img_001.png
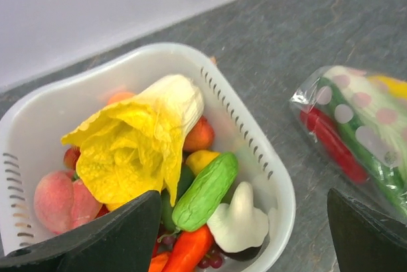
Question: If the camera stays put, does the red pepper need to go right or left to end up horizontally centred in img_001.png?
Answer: left

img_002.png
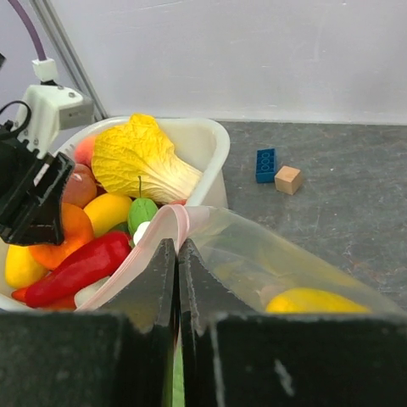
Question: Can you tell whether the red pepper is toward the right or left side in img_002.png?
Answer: left

